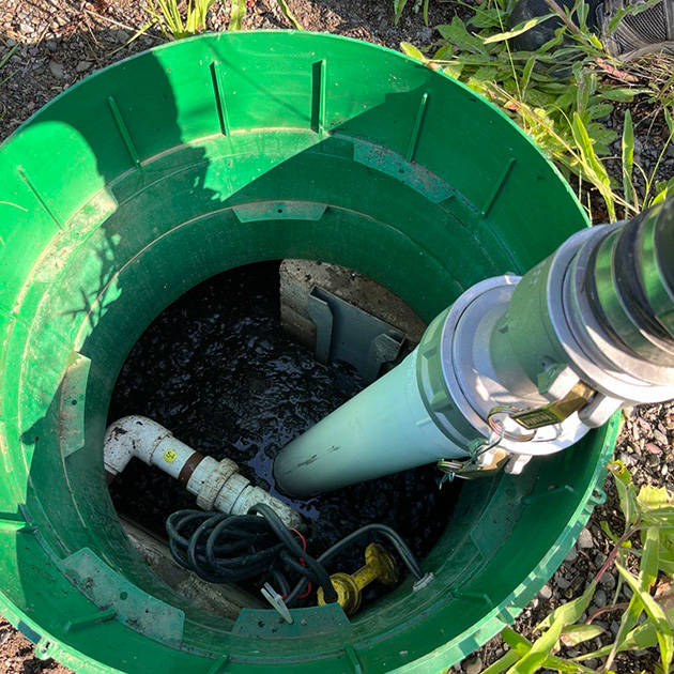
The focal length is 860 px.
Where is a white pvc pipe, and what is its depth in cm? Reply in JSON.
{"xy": [186, 469], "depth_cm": 115.9}
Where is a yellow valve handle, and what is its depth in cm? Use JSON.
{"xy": [555, 409], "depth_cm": 71.7}
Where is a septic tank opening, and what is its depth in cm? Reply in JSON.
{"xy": [249, 422], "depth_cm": 132.2}
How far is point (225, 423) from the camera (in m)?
1.318
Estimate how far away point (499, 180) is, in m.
1.050
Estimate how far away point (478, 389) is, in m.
0.774
